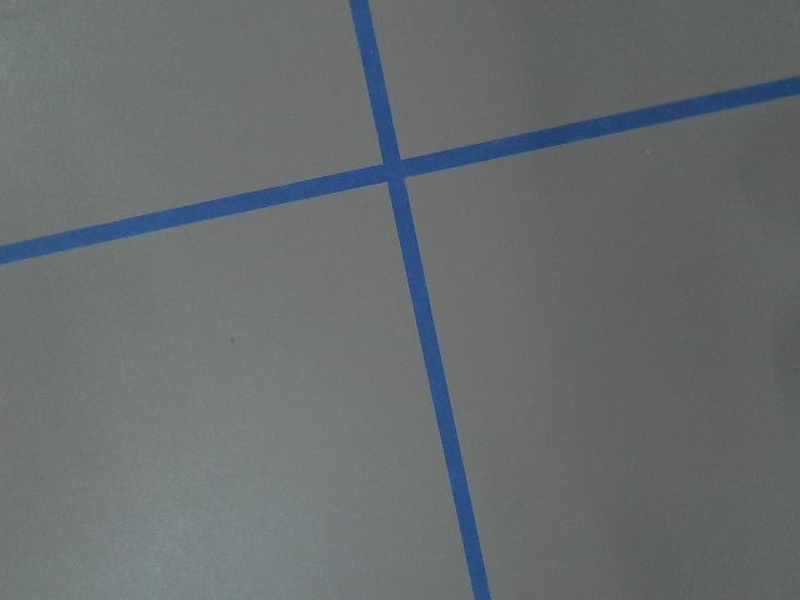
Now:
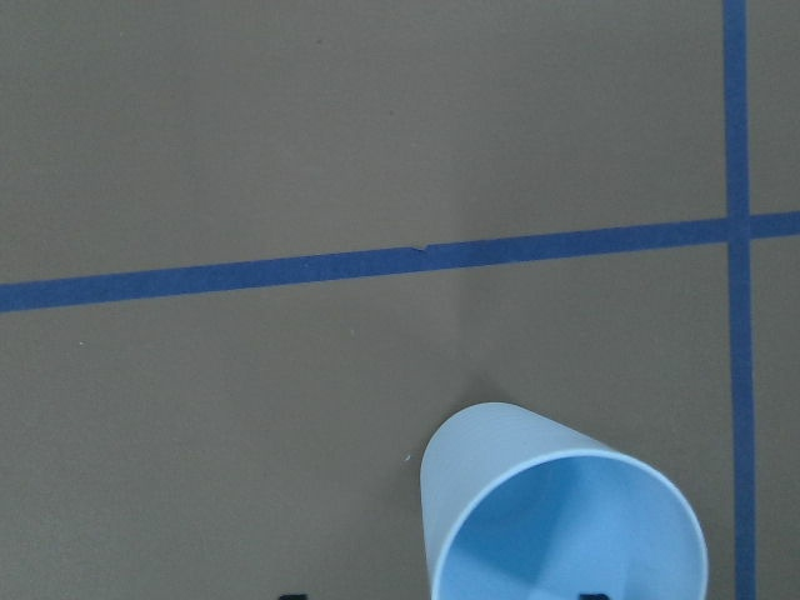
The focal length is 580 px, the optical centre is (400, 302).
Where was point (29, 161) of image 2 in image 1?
[606, 37]
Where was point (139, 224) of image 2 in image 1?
[675, 70]
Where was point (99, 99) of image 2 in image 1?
out of view
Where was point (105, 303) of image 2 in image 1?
[654, 126]
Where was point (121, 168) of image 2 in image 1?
[663, 33]
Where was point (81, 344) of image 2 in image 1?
[640, 156]
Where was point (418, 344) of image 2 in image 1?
out of view
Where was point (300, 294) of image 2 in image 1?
[780, 107]
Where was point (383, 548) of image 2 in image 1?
out of view
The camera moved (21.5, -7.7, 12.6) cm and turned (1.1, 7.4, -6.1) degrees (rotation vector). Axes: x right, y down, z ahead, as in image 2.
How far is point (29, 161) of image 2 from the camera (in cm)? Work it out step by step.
In image 1: (606, 37)
Lens distortion: small
Without the rotation = (606, 37) rotated by (-1.1, -7.4, 6.1) degrees = (549, 79)
Shift in x = 549 - 29 = 520 px
Pixels from centre = 549 - 400 = 149 px
Depth = (focal length * move right - pixels from centre * move ahead) / shift = (580 * 21.5 - 149 * 12.6) / 520 = (12470 - 1877.4) / 520 = 10592.6 / 520 = 20.4 cm
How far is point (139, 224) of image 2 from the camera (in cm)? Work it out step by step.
In image 1: (675, 70)
Lens distortion: small
Without the rotation = (675, 70) rotated by (-1.1, -7.4, 6.1) degrees = (607, 119)
Shift in x = 607 - 139 = 468 px
Pixels from centre = 607 - 400 = 207 px
Depth = (focal length * move right - pixels from centre * move ahead) / shift = (580 * 21.5 - 207 * 12.6) / 468 = (12470 - 2608.2) / 468 = 9861.8 / 468 = 21.1 cm
